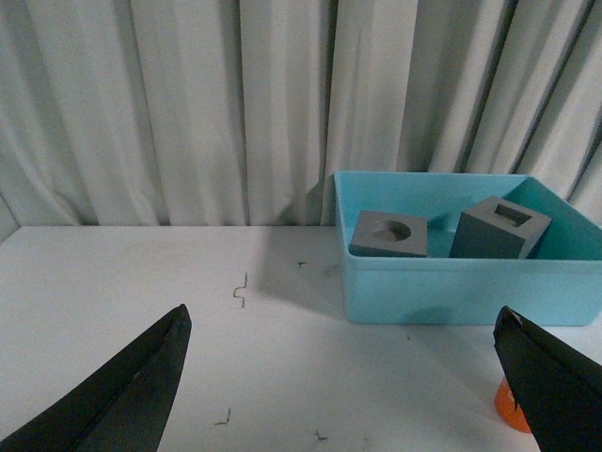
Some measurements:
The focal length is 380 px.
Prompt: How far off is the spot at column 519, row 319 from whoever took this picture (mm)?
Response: about 92 mm

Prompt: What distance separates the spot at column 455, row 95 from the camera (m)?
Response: about 0.531 m

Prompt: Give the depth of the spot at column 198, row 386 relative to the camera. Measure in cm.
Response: about 38.0 cm

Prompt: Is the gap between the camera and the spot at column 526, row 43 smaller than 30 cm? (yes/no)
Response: no

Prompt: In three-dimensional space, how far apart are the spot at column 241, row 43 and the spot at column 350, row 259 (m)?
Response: about 0.317 m

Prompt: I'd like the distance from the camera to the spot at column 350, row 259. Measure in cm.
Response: about 40.0 cm

